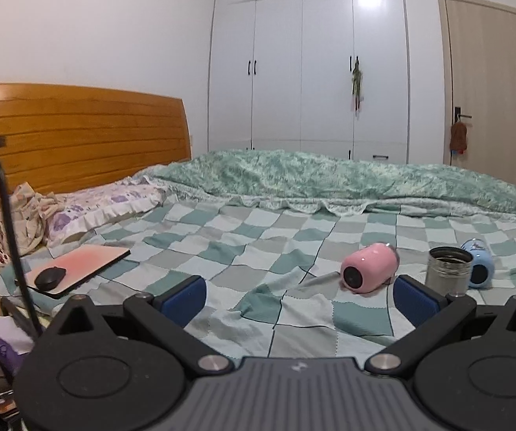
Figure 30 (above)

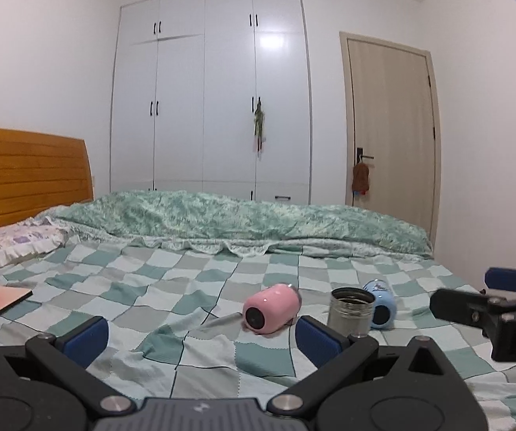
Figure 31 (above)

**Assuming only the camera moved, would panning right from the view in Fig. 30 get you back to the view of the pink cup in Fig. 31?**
Yes.

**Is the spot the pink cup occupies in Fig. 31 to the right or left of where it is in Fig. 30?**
Left.

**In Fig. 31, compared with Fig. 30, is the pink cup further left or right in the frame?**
Left.

